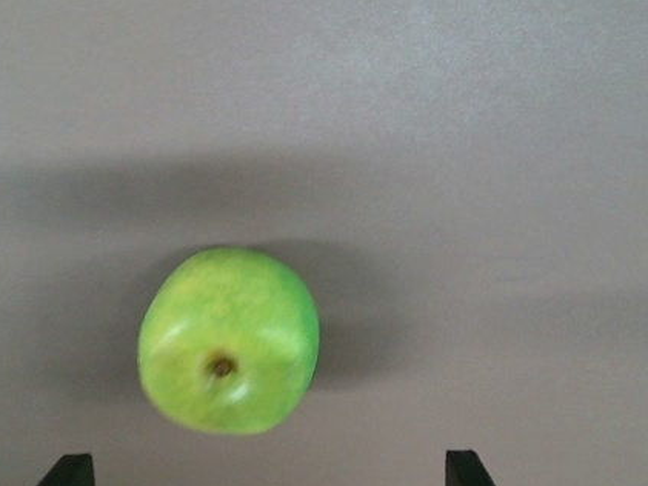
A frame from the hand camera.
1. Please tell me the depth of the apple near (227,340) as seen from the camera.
0.242 m
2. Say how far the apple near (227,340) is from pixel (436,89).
0.149 m
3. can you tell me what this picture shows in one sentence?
a green apple sits on a plain grey surface, with two black gripper tips showing at the bottom edge.
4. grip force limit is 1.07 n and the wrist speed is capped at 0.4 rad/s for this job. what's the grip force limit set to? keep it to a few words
1.07 n
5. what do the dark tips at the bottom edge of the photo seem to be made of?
black plastic or rubber, probably
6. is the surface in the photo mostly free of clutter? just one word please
yes
